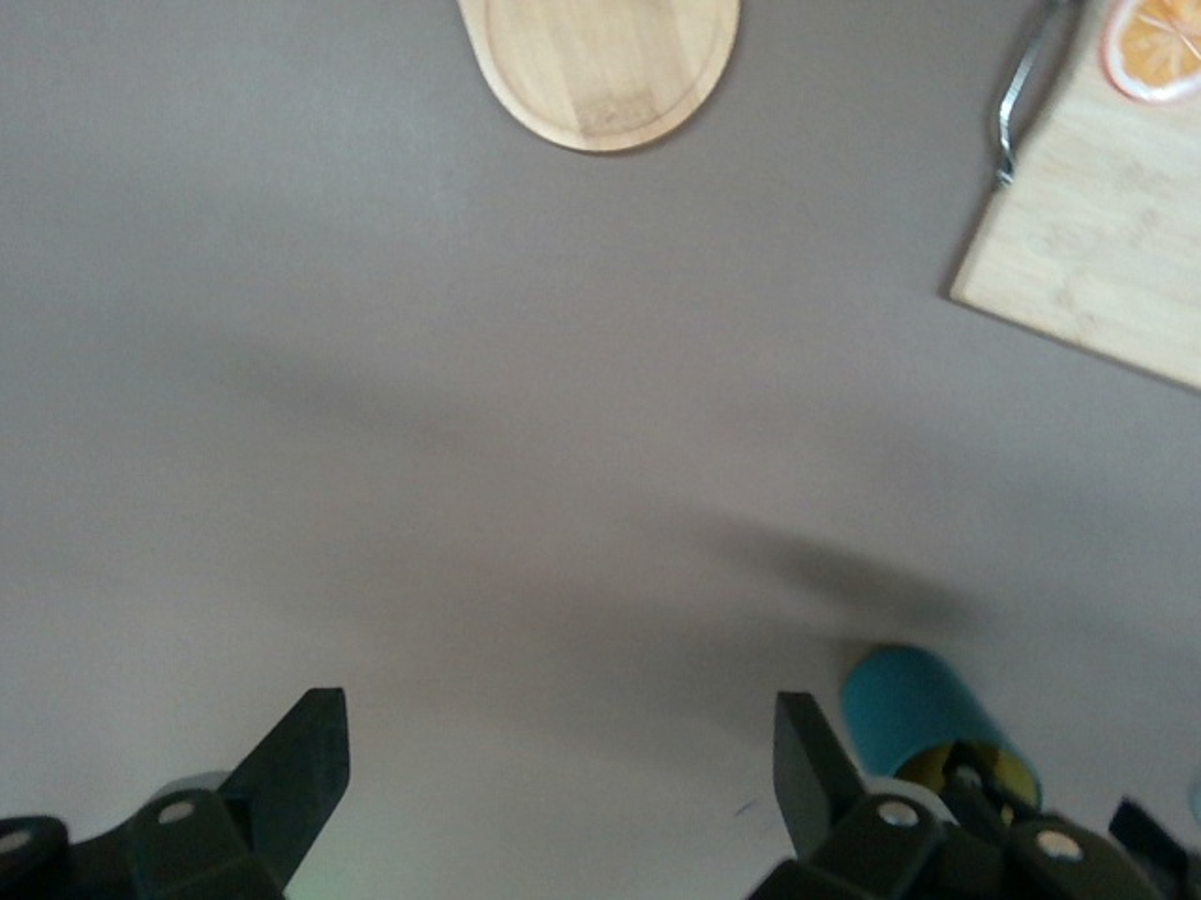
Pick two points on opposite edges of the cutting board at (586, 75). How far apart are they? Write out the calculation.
True size ≈ 12.4 cm
Edge pixels: (485, 75), (719, 75)
Size in the image = 719 - 485 = 234 px
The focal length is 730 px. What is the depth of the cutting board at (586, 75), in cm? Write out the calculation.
Depth = focal length × true size / size in the image = 730 × 12.4 / 234 = 38.7 cm
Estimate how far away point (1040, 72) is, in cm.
36.9
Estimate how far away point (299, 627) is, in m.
0.484
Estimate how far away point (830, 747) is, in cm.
12.5
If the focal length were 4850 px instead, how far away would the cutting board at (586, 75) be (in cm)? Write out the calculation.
Depth = focal length × true size / size in the image = 4850 × 12.4 / 234 = 257.0 cm
